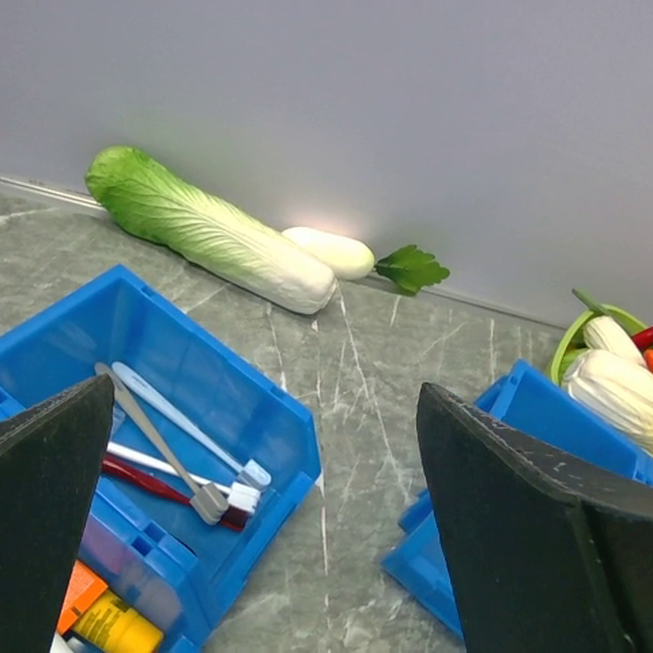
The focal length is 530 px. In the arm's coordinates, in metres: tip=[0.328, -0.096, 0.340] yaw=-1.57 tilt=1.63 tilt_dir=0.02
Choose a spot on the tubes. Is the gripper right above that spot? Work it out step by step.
Tubes: at (105, 618)
Spot straight below the gripper: (124, 635)
Offset right in the picture: about -0.014 m
Offset up in the picture: about 0.009 m
Picture right, in the arm's axes = (cos(yaw), sin(yaw)) = (cos(-1.57), sin(-1.57)) = (0.001, -1.000)
Picture up, in the arm's axes = (-sin(yaw), cos(yaw)) = (1.000, 0.001)
Move = offset right * picture right + offset up * picture up = -0.014 * (0.001, -1.000) + 0.009 * (1.000, 0.001) = (0.009, 0.014) m
New position = tip + move = (0.328, -0.096) + (0.009, 0.014) = (0.337, -0.082) m
Distance to move = sqrt(0.009^2 + 0.014^2) = 0.017 m
Lined up (within 0.02 m)? 0.017 < 0.02, so yes
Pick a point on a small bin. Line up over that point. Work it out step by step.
Small bin: at (56, 340)
Spot straight below the gripper: (124, 635)
Offset right in the picture: about -0.099 m
Offset up in the picture: about 0.185 m
Picture right, in the arm's axes = (cos(yaw), sin(yaw)) = (cos(-1.57), sin(-1.57)) = (0.001, -1.000)
Picture up, in the arm's axes = (-sin(yaw), cos(yaw)) = (1.000, 0.001)
Move = offset right * picture right + offset up * picture up = -0.099 * (0.001, -1.000) + 0.185 * (1.000, 0.001) = (0.185, 0.099) m
New position = tip + move = (0.328, -0.096) + (0.185, 0.099) = (0.513, 0.003) m
Distance to move = sqrt(0.185^2 + 0.099^2) = 0.210 m
Lined up already (within 0.02 m)? 0.210 >= 0.02, so no
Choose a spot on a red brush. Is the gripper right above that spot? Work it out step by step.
Red brush: at (146, 479)
Spot straight below the gripper: (124, 635)
Offset right in the picture: about -0.005 m (as if seen from straight overhead; perspective puts the point's pixel right of the landing spot)
Offset up in the picture: about 0.120 m
Picture right, in the arm's axes = (cos(yaw), sin(yaw)) = (cos(-1.57), sin(-1.57)) = (0.001, -1.000)
Picture up, in the arm's axes = (-sin(yaw), cos(yaw)) = (1.000, 0.001)
Move = offset right * picture right + offset up * picture up = -0.005 * (0.001, -1.000) + 0.120 * (1.000, 0.001) = (0.120, 0.005) m
New position = tip + move = (0.328, -0.096) + (0.120, 0.005) = (0.448, -0.091) m
Distance to move = sqrt(0.120^2 + 0.005^2) = 0.120 m
Lined up (within 0.02 m)? 0.120 >= 0.02, so no
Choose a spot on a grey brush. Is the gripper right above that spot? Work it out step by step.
Grey brush: at (158, 442)
Spot straight below the gripper: (124, 635)
Offset right in the picture: about -0.001 m
Offset up in the picture: about 0.152 m
Picture right, in the arm's axes = (cos(yaw), sin(yaw)) = (cos(-1.57), sin(-1.57)) = (0.001, -1.000)
Picture up, in the arm's axes = (-sin(yaw), cos(yaw)) = (1.000, 0.001)
Move = offset right * picture right + offset up * picture up = -0.001 * (0.001, -1.000) + 0.152 * (1.000, 0.001) = (0.152, 0.001) m
New position = tip + move = (0.328, -0.096) + (0.152, 0.001) = (0.480, -0.095) m
Distance to move = sqrt(0.152^2 + 0.001^2) = 0.152 m
Lined up (within 0.02 m)? 0.152 >= 0.02, so no
